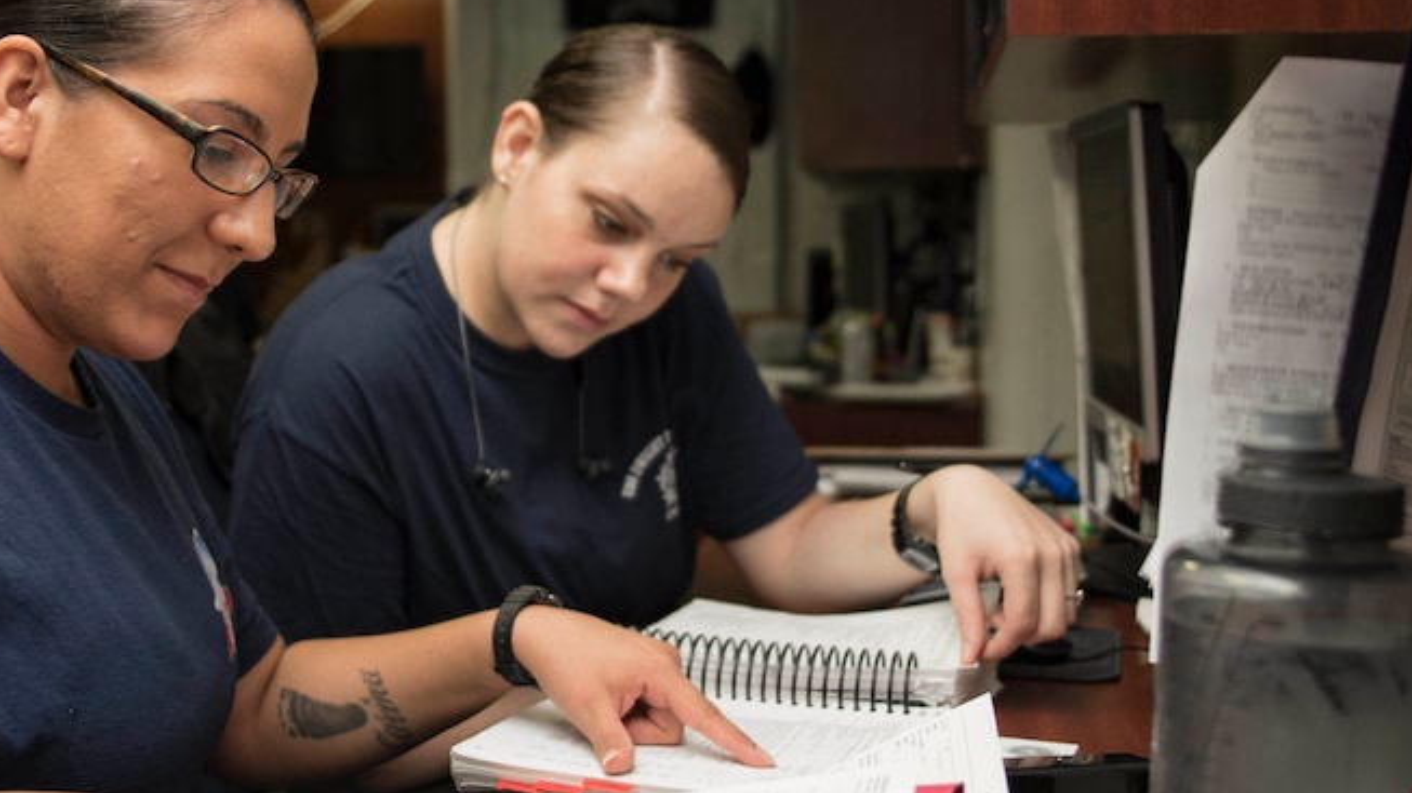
So which is further, point column 1051, row 571 or the computer monitor seen at column 1125, row 305? Answer in JSON.
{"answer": "computer monitor seen at column 1125, row 305"}
Looking at this photo, what's the depth of point column 59, row 670, in feet? Answer in JSON.
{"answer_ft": 3.2}
Any idea how far point column 1051, row 571 is from point column 59, row 670, in feet? Answer in JSON.
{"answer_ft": 2.1}
